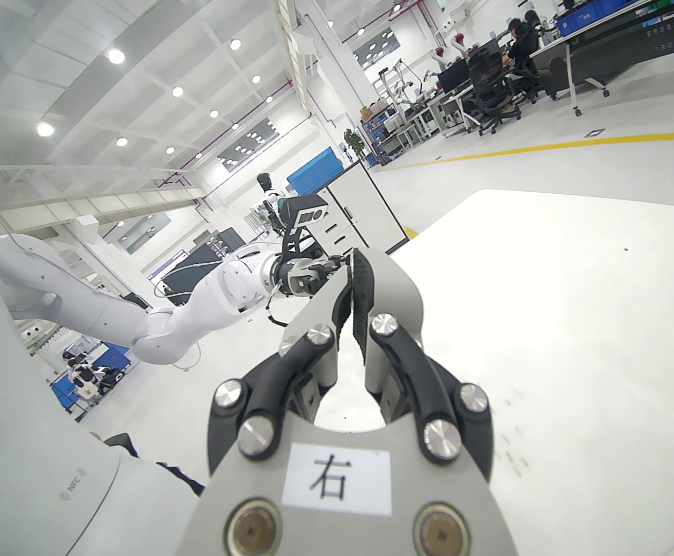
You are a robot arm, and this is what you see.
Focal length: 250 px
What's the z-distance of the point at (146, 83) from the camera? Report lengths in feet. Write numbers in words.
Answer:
twelve feet
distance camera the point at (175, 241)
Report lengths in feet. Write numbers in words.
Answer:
twenty feet
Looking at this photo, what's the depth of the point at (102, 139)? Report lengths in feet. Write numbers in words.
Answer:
thirteen feet
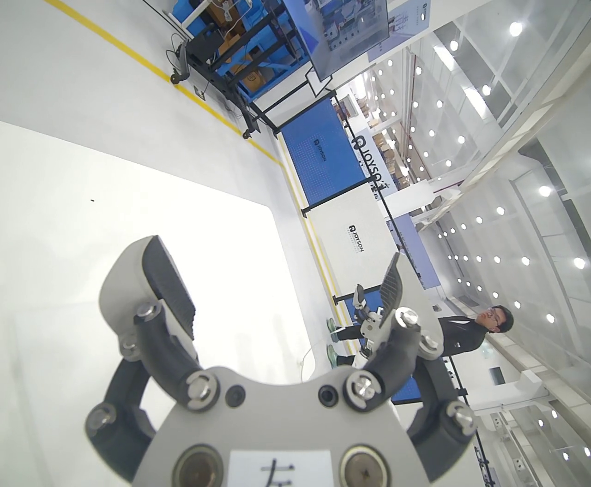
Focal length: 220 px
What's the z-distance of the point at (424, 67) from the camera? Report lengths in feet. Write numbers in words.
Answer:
sixteen feet
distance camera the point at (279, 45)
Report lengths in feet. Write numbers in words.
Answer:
seven feet
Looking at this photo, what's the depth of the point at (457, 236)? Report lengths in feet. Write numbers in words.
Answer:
twenty-one feet
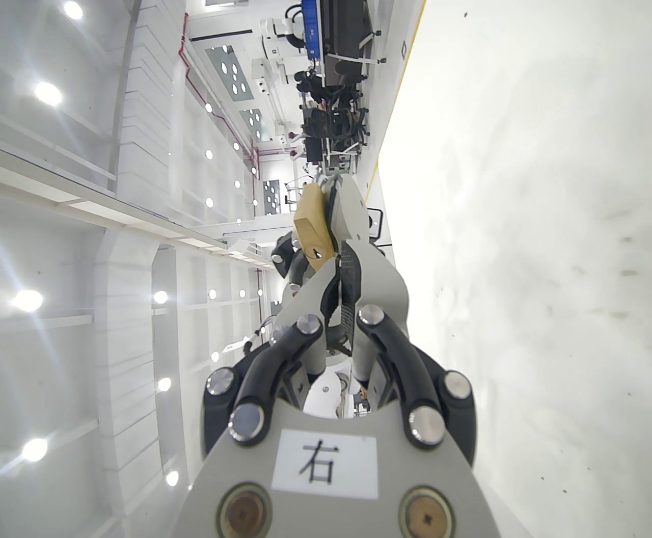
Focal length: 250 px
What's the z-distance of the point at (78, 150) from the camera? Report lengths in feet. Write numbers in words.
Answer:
nine feet
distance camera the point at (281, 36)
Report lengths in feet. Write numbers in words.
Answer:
eleven feet
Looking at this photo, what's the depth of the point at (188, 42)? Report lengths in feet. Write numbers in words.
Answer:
fifteen feet
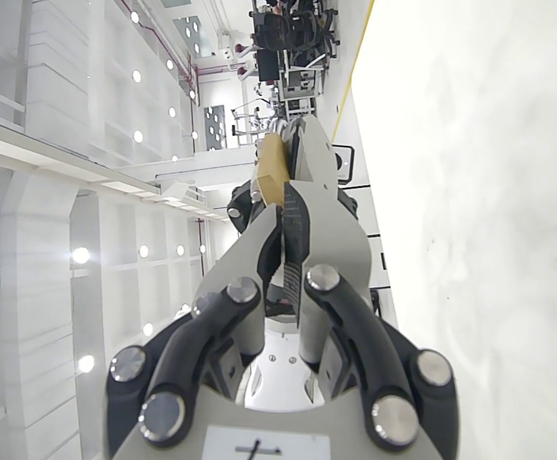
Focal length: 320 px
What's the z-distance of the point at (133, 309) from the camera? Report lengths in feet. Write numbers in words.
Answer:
sixteen feet
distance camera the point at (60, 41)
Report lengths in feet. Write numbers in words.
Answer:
eleven feet
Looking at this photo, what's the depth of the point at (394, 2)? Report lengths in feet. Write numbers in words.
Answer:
one foot
